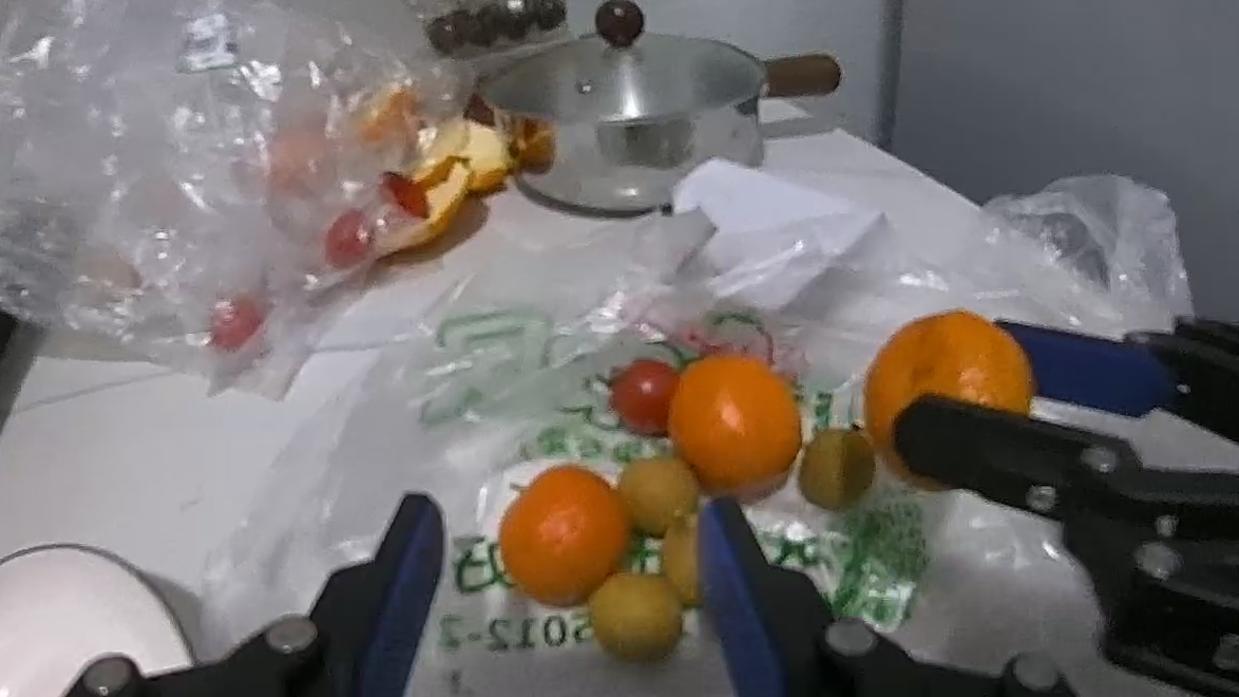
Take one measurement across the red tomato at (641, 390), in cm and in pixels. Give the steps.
True size ≈ 2.5 cm
Edges: (632, 429), (650, 360)
Size in the image = √((650 - 632)² + (429 - 360)²) = 71 px
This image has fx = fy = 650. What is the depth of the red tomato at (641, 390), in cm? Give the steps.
Depth = focal length · true size / size in the image = 650 · 2.5 / 71 = 22.9 cm
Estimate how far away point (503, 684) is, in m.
0.165
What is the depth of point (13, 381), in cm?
30.9
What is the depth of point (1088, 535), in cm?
7.8
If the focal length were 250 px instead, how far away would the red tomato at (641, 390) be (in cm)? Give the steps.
Depth = focal length · true size / size in the image = 250 · 2.5 / 71 = 8.8 cm
